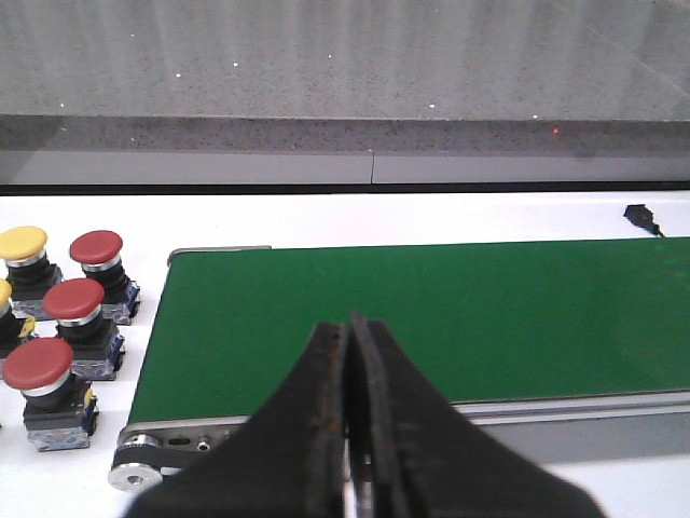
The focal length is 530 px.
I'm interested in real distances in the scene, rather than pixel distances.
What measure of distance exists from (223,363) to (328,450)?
0.920ft

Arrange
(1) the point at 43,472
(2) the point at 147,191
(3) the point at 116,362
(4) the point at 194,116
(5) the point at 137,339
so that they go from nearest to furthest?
(1) the point at 43,472
(3) the point at 116,362
(5) the point at 137,339
(4) the point at 194,116
(2) the point at 147,191

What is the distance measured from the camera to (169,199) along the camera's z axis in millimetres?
597

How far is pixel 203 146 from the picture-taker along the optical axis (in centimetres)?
57.2

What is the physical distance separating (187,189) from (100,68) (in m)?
0.19

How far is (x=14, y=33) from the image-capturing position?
0.74 metres

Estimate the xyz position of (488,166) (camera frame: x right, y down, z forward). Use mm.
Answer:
(166, -79, 613)

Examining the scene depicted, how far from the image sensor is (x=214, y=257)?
41.1cm

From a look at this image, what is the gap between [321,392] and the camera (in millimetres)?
81

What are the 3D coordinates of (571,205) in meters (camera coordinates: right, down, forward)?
(0.258, -0.034, 0.607)

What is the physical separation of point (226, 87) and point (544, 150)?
36.7cm

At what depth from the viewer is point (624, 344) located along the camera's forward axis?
352 millimetres

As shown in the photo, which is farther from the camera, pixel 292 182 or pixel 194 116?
pixel 292 182

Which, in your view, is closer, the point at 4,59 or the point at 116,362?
the point at 116,362

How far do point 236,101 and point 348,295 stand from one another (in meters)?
0.30

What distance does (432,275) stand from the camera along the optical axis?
0.40 m

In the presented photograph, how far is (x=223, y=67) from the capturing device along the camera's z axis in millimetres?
661

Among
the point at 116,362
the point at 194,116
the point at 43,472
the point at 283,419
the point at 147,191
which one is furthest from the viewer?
the point at 147,191

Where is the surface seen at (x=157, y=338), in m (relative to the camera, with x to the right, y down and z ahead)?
(-0.122, 0.067, 0.346)

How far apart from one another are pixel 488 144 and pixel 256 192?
0.883 ft

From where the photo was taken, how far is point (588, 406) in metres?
0.32

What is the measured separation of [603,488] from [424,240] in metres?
0.27

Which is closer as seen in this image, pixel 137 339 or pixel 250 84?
pixel 137 339
